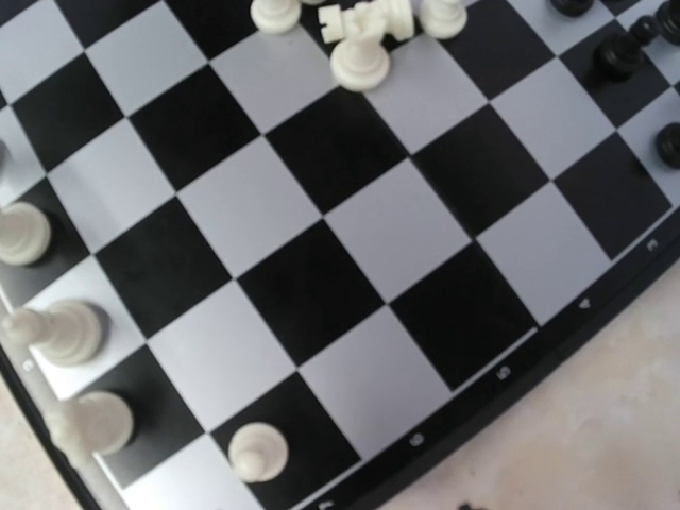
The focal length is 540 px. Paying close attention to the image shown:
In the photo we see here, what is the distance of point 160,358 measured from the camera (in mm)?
151

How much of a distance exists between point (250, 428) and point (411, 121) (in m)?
0.10

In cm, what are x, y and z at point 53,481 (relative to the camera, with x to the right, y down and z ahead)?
(-9.3, 7.5, 16.0)

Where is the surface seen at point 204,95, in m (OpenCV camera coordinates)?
(-0.041, -0.050, 0.164)

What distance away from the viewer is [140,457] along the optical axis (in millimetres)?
146

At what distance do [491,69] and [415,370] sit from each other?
9.8cm

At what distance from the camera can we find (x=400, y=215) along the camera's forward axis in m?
0.16

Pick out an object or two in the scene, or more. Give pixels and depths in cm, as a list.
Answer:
- white pawn [257,452]: 12.8 cm
- board [320,288]: 15.5 cm

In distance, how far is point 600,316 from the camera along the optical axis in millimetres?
155

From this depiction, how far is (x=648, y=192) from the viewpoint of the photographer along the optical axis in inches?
6.35

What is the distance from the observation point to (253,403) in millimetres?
149

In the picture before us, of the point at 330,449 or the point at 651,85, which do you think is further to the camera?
the point at 651,85

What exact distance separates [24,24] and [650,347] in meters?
0.25

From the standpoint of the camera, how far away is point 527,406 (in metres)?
0.17

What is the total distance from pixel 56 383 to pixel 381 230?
0.352ft

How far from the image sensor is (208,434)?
148 mm
